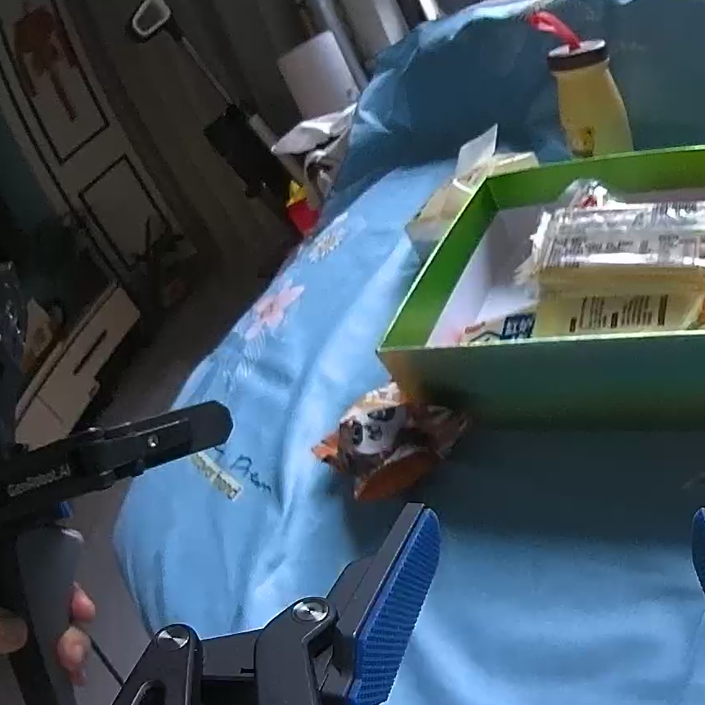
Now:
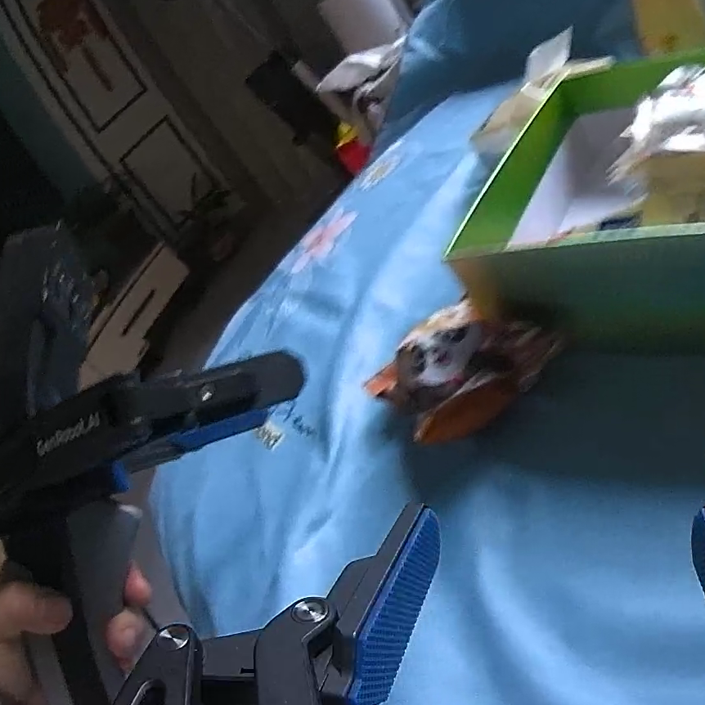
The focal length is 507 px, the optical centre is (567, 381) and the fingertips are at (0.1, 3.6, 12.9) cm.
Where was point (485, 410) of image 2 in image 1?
[411, 474]
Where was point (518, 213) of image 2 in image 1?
[441, 306]
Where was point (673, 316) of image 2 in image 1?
[559, 401]
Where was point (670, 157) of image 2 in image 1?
[561, 269]
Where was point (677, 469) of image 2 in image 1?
[563, 525]
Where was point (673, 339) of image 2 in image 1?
[561, 418]
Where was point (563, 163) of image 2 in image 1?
[483, 255]
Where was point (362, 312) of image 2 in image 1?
[309, 383]
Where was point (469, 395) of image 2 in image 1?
[397, 463]
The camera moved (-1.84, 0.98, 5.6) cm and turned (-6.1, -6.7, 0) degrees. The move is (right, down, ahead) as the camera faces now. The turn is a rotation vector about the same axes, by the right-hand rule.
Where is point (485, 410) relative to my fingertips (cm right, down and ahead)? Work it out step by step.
Same point in image 1: (411, 474)
Lens distortion: too large to triangulate
Depth ≈ 21.9 cm
Right of the camera = (x - centre x) * depth / focal length = (485 - 567) * 21.9 / 507 = -3.5 cm
Down from the camera = (y - centre y) * depth / focal length = (410 - 381) * 21.9 / 507 = 1.3 cm
From the fingertips = (right, down, depth) - fingertips = (-3.5, 1.3, 21.9) - (0.1, 3.6, 12.9) = (-3.6, -2.3, 9.0) cm
Would closing now pinch that exact spot? no
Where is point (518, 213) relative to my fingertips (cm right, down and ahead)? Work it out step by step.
Same point in image 1: (441, 306)
Lens distortion: too large to triangulate
Depth ≈ 27.3 cm
Right of the camera ≈ -2.7 cm
Down from the camera ≈ -9.5 cm
From the fingertips = (right, down, depth) - fingertips = (-2.7, -9.5, 27.3) - (0.1, 3.6, 12.9) = (-2.8, -13.1, 14.4) cm
Would closing now pinch that exact spot? no
